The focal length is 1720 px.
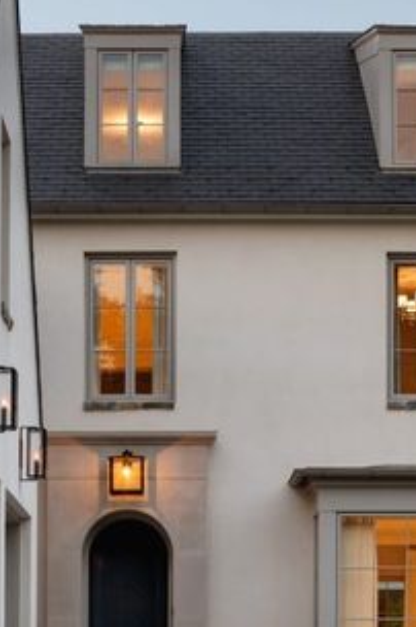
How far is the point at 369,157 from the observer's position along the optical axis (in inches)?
806

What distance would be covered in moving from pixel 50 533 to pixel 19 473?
14.6 ft

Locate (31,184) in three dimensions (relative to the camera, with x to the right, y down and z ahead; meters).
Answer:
(-2.03, -1.48, 19.96)

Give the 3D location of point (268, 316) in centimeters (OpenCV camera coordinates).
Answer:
(70, 4, 1975)

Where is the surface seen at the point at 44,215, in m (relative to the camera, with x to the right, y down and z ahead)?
(-1.86, -1.11, 19.71)

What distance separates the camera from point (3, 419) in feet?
40.8

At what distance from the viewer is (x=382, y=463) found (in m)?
19.4

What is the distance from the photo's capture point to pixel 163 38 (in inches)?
816

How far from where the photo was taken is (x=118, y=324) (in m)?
19.9

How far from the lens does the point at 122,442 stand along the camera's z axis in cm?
1952

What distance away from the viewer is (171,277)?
19898 millimetres

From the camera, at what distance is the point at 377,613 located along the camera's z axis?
18995mm

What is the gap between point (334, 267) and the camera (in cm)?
1979

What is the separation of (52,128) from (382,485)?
5.95 m

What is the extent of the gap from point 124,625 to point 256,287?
4.22 m

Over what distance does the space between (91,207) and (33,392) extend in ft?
12.3

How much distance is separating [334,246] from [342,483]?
9.22 feet

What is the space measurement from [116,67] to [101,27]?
487mm
